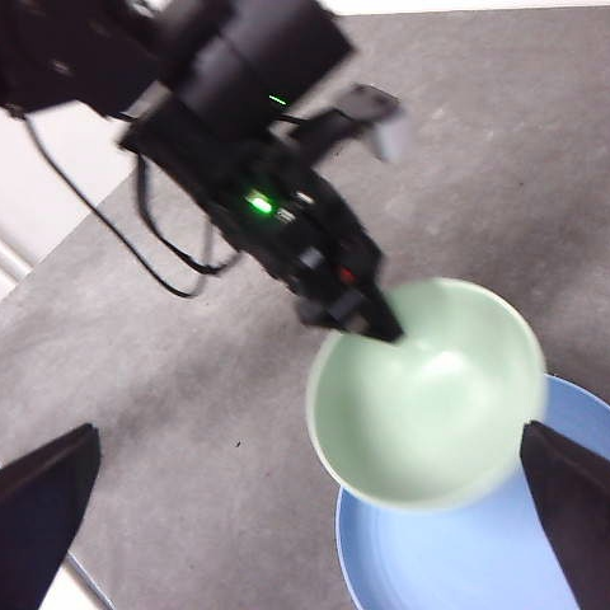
> In which vertical direction, as seen in the image, should the gripper move to get farther from the blue plate @ (482, 555)?
(1) down
(2) up
(2)
> which way to slide the blue plate @ (482, 555) so it lines up with the gripper, left or right in the photo?
(1) left
(2) right
(1)
> Looking at the picture, are the fingertips to the right or to the left of the green bowl @ (417, 418)?
(1) left
(2) right
(1)
